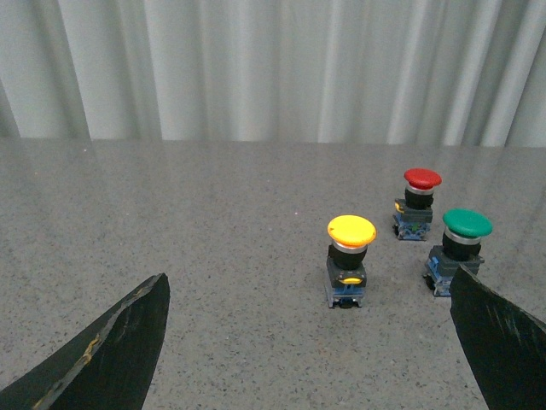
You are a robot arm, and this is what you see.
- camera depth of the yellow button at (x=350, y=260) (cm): 27.8
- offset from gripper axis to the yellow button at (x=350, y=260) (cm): right 5.4, down 10.5
